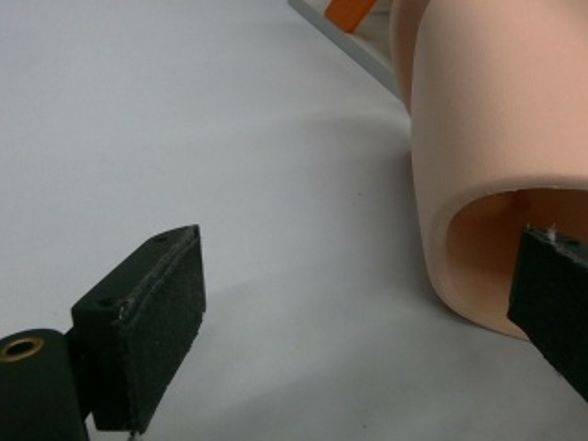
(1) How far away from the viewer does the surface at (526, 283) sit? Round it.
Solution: 9 cm
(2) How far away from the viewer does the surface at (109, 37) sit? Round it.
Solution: 27 cm
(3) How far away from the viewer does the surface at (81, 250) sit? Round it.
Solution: 15 cm
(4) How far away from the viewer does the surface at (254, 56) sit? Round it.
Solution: 28 cm
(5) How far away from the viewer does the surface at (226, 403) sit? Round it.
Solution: 12 cm
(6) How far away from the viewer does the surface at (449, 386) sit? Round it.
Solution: 13 cm
